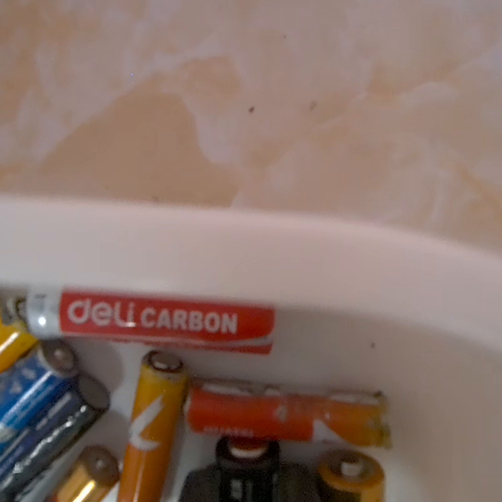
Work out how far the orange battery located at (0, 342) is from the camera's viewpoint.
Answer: 8.8 cm
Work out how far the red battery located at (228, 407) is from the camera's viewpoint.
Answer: 8.8 cm
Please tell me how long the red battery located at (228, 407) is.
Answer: 4.1 cm
